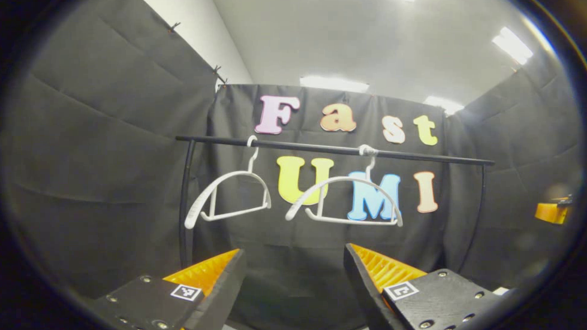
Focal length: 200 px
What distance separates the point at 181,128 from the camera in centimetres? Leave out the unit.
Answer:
100.0
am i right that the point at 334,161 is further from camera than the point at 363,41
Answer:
No
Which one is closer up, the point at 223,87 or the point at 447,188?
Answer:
point at 447,188
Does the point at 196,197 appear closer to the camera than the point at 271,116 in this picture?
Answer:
Yes
